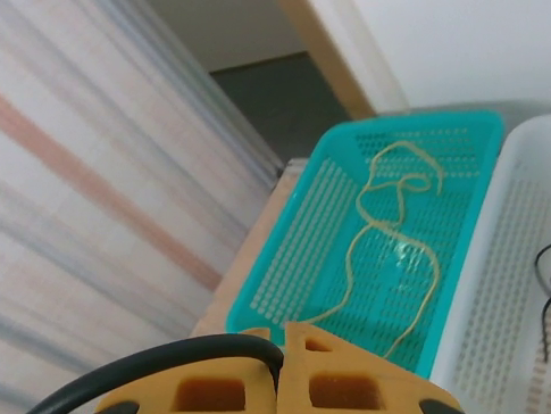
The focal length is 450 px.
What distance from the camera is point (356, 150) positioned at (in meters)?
0.68

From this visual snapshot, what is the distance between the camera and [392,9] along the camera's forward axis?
0.56 metres

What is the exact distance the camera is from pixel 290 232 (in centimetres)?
62.3

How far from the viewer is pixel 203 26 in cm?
310.6

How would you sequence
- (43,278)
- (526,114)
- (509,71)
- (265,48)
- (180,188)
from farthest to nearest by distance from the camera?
1. (265,48)
2. (180,188)
3. (43,278)
4. (526,114)
5. (509,71)

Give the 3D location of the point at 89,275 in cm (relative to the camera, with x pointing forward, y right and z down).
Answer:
(68.7, -28.4, 10.5)

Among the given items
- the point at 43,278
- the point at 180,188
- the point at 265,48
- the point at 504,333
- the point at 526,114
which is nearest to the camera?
the point at 504,333

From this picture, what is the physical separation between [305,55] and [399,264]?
256.1cm

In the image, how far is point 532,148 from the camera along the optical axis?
0.48 metres

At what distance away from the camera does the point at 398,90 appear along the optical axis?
0.68m

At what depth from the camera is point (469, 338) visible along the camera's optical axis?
0.40 meters

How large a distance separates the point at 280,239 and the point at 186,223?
25.3 cm

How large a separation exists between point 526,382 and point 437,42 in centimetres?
40.5

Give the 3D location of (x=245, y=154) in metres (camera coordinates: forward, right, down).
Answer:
(0.868, -0.057, -0.103)

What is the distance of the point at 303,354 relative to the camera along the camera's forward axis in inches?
3.13

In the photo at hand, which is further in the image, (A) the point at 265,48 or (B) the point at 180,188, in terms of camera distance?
(A) the point at 265,48

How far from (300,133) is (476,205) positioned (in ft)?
6.47

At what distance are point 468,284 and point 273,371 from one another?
0.39m

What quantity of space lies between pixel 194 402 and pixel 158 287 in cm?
73.0

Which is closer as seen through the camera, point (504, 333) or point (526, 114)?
point (504, 333)

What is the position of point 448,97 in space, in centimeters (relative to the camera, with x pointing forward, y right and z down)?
(64.3, 25.2, -16.0)

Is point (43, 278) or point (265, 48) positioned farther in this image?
point (265, 48)

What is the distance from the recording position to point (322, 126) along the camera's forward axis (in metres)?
2.30
